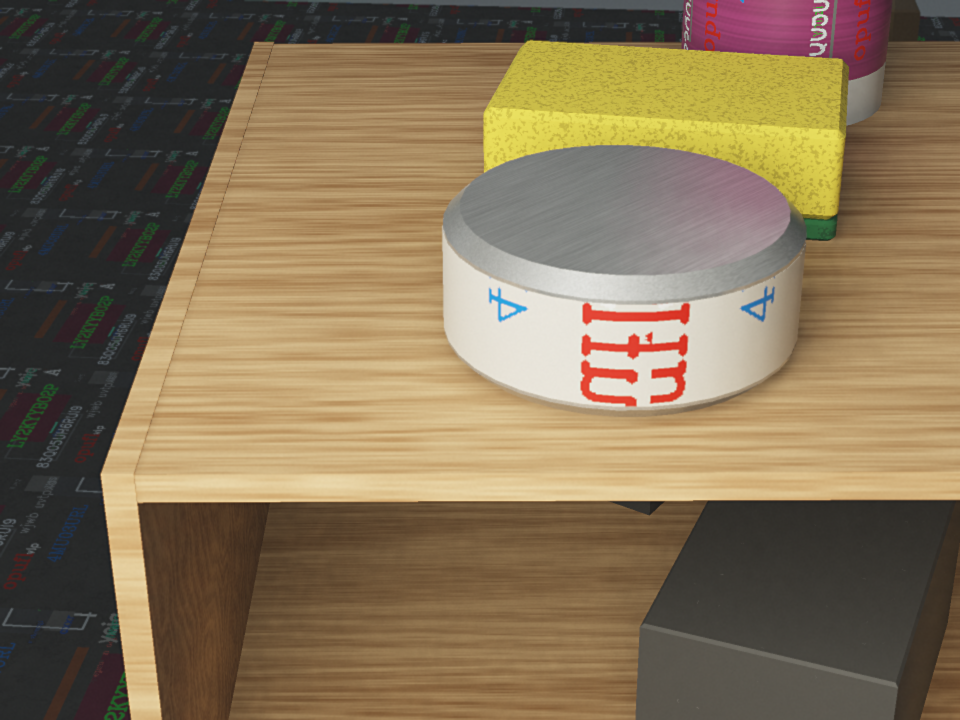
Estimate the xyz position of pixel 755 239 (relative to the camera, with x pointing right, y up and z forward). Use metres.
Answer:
(0.062, 0.027, 0.394)

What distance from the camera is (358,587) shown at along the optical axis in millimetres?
568

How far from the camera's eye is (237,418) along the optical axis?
395 mm

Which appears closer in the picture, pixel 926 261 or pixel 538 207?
pixel 538 207

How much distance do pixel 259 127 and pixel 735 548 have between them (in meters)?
0.205

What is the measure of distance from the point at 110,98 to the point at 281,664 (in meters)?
3.995

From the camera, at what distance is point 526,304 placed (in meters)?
0.385

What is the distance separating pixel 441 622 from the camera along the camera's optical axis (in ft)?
1.810

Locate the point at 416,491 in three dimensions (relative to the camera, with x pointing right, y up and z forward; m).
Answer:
(-0.014, -0.028, 0.376)

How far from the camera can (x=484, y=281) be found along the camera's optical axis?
39.1 cm

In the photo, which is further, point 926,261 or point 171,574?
point 926,261

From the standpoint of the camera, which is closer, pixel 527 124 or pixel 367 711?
pixel 527 124

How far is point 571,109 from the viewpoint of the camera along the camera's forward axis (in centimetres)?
47.8

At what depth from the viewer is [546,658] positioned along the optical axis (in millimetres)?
536

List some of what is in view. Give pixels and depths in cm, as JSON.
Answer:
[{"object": "sponge", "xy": [684, 111], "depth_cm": 47.7}]

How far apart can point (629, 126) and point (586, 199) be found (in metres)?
0.065

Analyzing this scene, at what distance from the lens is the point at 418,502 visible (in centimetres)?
61.3
